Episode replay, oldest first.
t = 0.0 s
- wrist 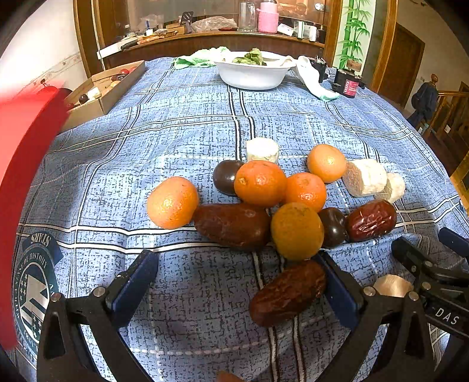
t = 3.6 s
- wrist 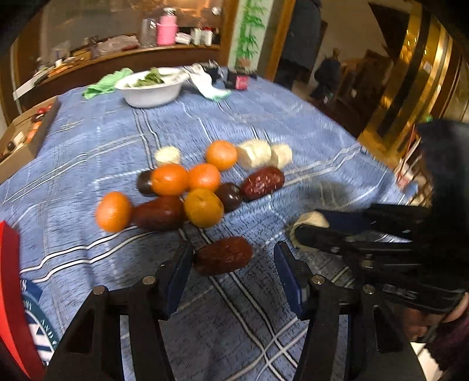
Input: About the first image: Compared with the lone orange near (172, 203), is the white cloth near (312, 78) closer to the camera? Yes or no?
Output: No
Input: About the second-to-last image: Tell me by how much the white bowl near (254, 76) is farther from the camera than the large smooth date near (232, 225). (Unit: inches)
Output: 5.7
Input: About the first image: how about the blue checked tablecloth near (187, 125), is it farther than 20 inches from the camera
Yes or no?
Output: No
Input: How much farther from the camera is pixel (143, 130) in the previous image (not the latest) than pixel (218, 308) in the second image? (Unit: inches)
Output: 3.4
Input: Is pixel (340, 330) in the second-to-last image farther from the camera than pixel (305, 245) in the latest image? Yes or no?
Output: No
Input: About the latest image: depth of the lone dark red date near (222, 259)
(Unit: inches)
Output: 4.7
